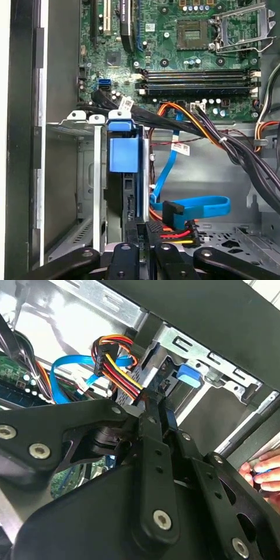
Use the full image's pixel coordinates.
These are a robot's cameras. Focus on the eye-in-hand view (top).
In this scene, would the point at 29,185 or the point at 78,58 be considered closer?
the point at 29,185

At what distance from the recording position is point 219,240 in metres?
0.289

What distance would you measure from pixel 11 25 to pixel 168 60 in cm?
20.7

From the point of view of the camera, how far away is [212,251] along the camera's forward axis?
10.2 centimetres

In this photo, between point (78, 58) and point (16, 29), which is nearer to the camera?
point (16, 29)

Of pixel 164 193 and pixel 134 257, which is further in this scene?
pixel 164 193

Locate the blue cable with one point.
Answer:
(198,205)

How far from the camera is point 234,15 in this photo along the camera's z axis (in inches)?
12.69

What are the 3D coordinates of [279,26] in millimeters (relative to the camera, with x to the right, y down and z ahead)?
(166, -135, 284)

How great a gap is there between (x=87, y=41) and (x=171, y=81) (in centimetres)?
13.5

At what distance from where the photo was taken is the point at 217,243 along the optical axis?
27.9cm

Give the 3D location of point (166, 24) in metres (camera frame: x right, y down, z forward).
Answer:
(0.036, -0.163, 0.328)

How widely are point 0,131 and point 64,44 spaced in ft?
0.606

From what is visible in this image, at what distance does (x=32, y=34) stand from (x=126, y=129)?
0.100 meters

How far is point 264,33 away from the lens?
0.298m

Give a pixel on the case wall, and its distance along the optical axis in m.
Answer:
[24, 146], 0.164 m

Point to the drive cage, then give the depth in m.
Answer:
[72,169], 0.310 m

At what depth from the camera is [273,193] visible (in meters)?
0.206

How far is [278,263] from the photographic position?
212 mm

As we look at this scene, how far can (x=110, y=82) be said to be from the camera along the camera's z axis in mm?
320
